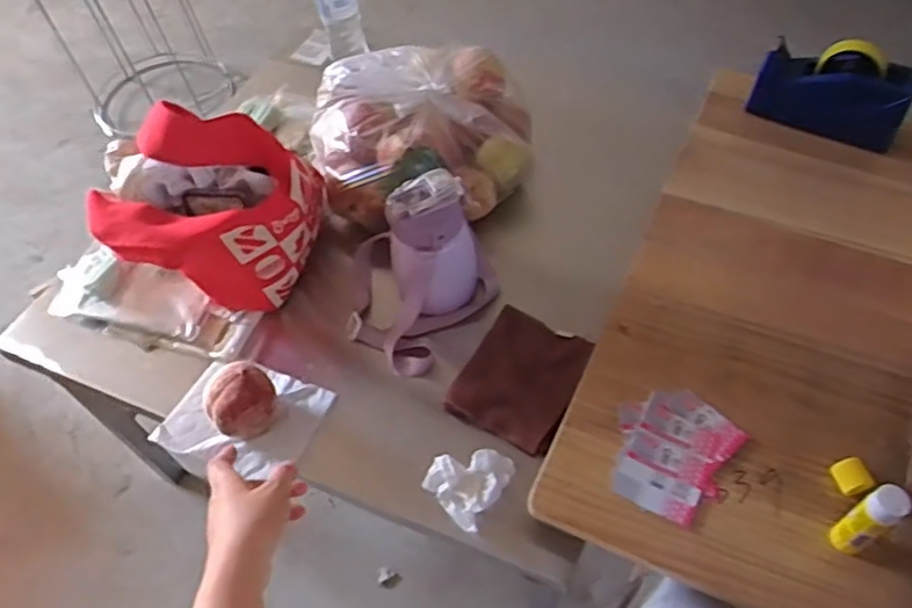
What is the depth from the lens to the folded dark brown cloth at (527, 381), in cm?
83.5
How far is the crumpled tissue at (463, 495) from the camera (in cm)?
76.6
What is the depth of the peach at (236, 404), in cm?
80.5
